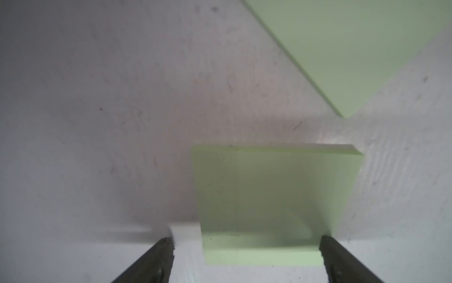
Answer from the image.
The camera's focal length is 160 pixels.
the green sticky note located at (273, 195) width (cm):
7.7
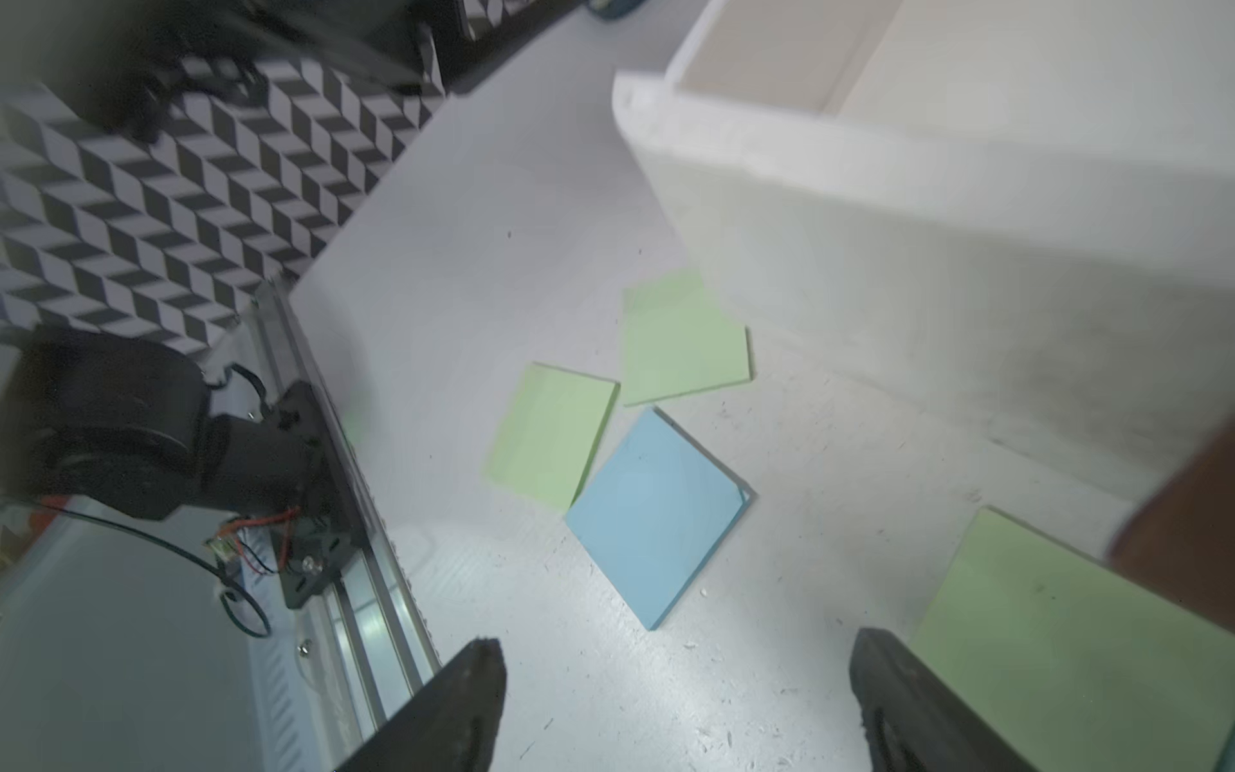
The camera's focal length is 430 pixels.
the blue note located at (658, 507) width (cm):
7.4
